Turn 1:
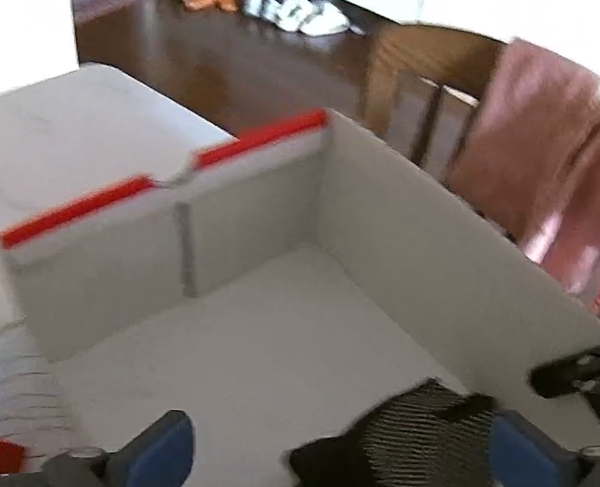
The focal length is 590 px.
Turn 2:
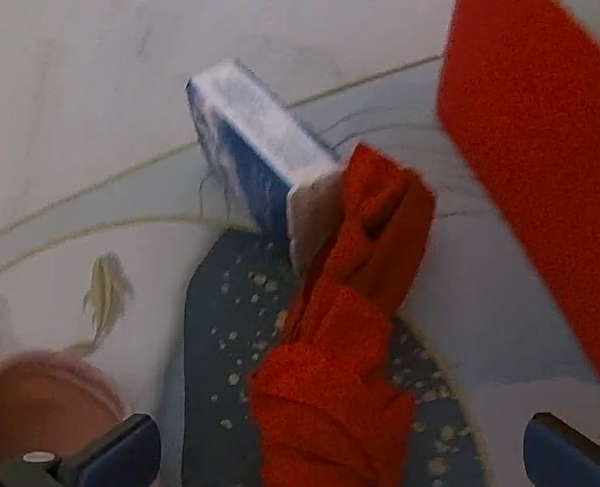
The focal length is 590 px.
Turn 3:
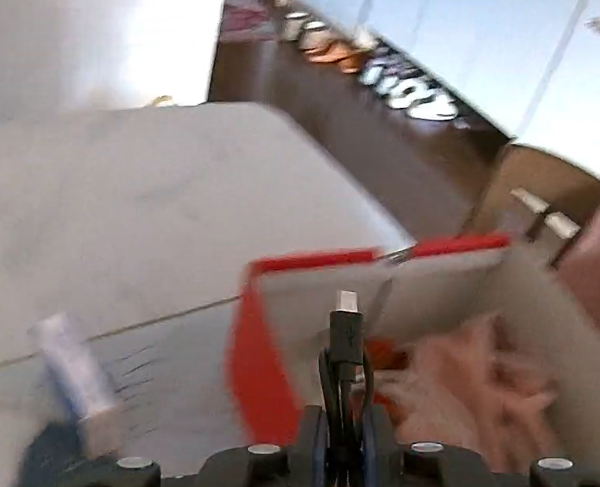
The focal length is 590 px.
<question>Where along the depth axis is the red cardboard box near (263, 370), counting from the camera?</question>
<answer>Approximately 31.6 centimetres</answer>
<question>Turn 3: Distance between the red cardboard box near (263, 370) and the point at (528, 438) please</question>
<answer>Approximately 17.3 centimetres</answer>
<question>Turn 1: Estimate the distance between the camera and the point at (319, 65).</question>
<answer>Approximately 220.1 centimetres</answer>
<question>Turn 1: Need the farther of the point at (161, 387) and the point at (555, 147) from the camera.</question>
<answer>The point at (555, 147)</answer>
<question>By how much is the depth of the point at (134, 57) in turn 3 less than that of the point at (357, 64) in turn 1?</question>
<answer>88.6 centimetres</answer>
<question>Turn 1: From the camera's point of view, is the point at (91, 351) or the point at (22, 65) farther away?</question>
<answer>The point at (22, 65)</answer>
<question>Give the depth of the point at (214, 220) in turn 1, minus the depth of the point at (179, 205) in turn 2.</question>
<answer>9.1 centimetres</answer>
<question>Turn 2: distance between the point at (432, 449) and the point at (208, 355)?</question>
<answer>Approximately 9.0 centimetres</answer>
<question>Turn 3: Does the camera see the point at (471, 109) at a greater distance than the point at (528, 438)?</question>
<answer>Yep</answer>
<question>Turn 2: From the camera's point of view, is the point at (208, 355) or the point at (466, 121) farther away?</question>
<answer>The point at (466, 121)</answer>
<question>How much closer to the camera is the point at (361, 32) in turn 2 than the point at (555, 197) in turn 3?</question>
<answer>42.4 centimetres</answer>
